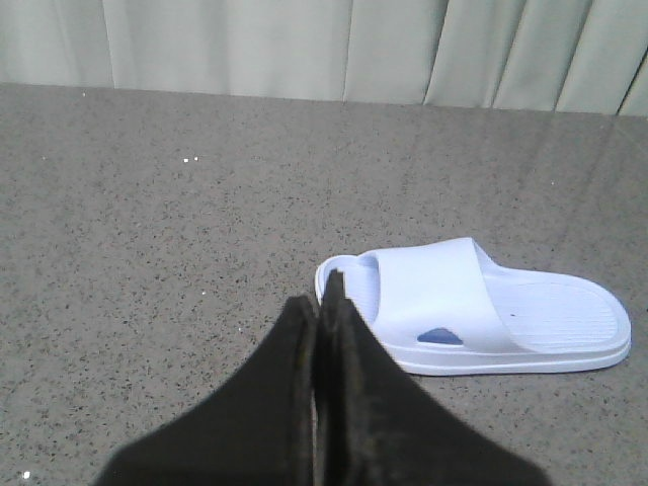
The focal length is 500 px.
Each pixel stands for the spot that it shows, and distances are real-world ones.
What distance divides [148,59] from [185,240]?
0.341m

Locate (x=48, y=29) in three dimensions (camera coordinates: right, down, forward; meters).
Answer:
(-0.356, -0.245, 0.644)

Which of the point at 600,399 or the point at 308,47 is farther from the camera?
the point at 308,47

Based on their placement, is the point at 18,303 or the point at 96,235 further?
the point at 96,235

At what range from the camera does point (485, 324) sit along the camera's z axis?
33.5 centimetres

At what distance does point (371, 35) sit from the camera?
25.87 inches

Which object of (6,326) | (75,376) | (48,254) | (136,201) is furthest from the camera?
(136,201)

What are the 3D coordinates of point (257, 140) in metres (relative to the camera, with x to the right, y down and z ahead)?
(-0.082, -0.098, 0.608)

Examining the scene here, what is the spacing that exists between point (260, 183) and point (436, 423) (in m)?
0.475

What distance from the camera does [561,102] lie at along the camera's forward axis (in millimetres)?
733

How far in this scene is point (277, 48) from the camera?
666 mm

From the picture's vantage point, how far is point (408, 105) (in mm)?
718

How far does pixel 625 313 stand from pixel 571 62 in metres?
0.445

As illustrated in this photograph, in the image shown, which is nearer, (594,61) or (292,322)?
(292,322)

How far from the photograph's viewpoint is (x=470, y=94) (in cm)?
71.5

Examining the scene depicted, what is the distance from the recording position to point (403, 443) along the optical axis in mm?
64

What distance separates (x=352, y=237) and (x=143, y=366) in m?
0.215

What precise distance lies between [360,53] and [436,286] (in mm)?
418

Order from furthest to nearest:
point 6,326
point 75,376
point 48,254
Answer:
1. point 48,254
2. point 6,326
3. point 75,376

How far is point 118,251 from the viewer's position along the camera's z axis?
43.3 centimetres

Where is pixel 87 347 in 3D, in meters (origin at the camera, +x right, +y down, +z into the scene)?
(-0.168, 0.090, 0.354)

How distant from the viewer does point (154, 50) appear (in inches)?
26.17

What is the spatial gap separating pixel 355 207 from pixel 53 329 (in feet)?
0.944
